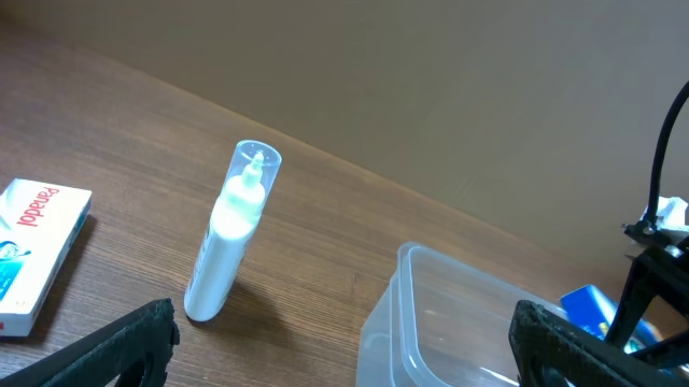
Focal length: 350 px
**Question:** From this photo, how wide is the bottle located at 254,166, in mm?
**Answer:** Maybe 26 millimeters.

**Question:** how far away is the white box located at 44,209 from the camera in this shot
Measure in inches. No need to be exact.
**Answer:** Depth: 10 inches.

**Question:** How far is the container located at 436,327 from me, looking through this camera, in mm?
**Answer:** Close to 320 millimeters.

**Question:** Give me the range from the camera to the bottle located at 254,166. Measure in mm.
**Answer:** Estimated at 221 millimeters.

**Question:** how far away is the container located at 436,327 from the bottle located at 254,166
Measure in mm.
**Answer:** They're about 222 millimeters apart.

